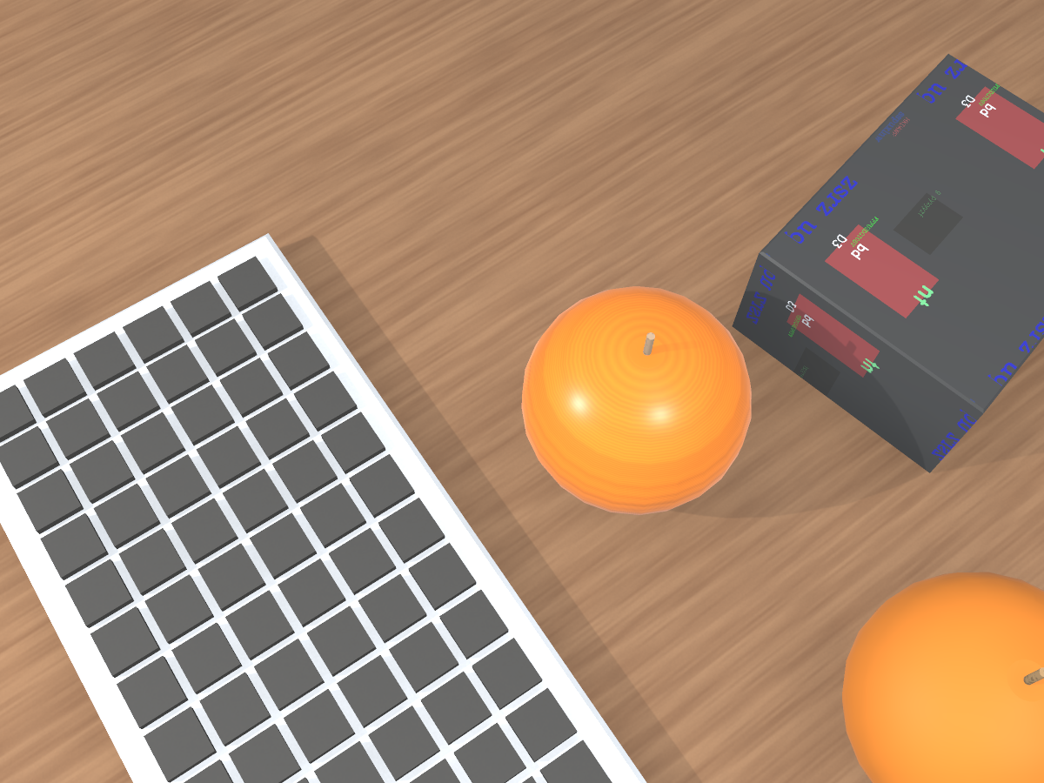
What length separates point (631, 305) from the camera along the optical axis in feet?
1.203

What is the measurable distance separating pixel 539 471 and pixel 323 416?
7.8cm

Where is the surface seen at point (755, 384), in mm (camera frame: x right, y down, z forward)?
(86, -2, 429)

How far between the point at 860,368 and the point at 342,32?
262mm

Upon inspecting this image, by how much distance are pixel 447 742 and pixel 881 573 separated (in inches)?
6.24

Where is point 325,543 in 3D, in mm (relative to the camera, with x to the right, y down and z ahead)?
(-65, 50, 383)

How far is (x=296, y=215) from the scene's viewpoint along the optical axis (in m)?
0.458

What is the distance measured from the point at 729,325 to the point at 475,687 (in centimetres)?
16.7

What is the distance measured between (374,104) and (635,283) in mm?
135

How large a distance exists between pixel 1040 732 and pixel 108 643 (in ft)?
0.902

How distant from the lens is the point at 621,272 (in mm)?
449

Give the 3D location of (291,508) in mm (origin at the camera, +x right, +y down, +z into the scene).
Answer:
(-78, 39, 391)

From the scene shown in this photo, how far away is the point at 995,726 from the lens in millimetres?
309

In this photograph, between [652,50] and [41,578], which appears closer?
[41,578]

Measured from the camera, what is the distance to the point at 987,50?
499mm

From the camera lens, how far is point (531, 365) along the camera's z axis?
1.239 ft

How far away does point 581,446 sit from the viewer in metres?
0.358

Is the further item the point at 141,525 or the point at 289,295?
the point at 289,295

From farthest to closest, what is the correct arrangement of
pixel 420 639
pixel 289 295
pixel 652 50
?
pixel 652 50 → pixel 289 295 → pixel 420 639

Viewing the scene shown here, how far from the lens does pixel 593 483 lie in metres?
0.365

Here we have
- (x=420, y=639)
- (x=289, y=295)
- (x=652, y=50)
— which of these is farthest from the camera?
(x=652, y=50)

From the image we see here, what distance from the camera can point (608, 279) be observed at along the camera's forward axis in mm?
448
